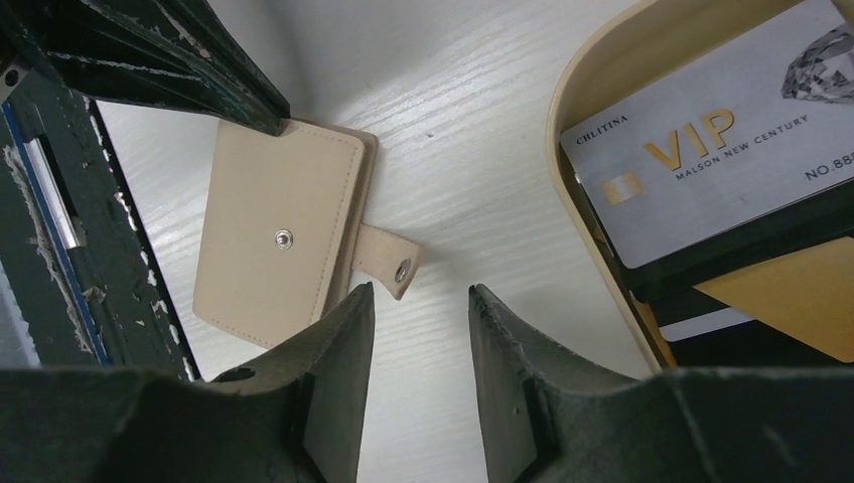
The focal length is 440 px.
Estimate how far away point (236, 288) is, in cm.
20.7
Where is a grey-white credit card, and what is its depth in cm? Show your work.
Pixel: (721, 145)
Edges: (694, 62), (770, 211)
Size in pixels = sqrt((770 - 694)^2 + (211 - 62)^2) = 167 px
Actual size: about 5.3 cm
Distance from the camera = focal length * actual size / size in pixels = 440 * 5.3 / 167 = 14.0 cm
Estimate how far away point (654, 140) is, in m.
0.145
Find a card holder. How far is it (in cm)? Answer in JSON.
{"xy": [286, 235], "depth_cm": 19.5}
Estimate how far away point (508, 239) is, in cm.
18.0
